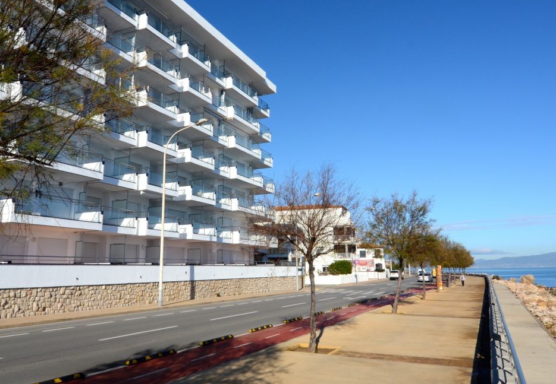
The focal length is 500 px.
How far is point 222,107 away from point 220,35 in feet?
20.6

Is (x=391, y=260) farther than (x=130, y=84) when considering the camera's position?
Yes

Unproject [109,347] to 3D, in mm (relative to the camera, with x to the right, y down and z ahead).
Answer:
(-4638, 4266, 13644)

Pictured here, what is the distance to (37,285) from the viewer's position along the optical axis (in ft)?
74.4

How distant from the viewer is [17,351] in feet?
42.6

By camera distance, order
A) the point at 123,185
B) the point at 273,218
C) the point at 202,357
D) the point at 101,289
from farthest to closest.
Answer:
the point at 123,185, the point at 101,289, the point at 273,218, the point at 202,357

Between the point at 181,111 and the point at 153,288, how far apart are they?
1576 centimetres

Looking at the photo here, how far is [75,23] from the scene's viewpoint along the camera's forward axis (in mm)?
4769

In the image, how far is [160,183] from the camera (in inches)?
1403

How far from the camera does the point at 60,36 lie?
4.62 metres

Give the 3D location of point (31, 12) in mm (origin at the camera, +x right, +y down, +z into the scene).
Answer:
(-2234, -1631, 4393)

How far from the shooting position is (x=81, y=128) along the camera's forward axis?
15.5 feet

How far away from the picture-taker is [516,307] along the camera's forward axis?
25.0 meters

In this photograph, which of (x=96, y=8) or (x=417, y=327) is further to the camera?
(x=417, y=327)

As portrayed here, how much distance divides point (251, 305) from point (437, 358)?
59.1 feet

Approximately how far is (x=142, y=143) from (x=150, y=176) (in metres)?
2.67

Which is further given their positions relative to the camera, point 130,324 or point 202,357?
point 130,324

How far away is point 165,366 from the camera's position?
10980 millimetres

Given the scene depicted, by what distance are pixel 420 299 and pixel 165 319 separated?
17.1 metres

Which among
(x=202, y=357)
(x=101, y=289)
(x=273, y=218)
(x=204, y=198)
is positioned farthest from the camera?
(x=204, y=198)

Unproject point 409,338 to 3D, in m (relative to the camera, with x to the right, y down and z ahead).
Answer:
(3.74, 4.18, 14.37)

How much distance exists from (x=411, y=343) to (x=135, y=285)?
64.4 ft

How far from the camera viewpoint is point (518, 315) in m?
20.9
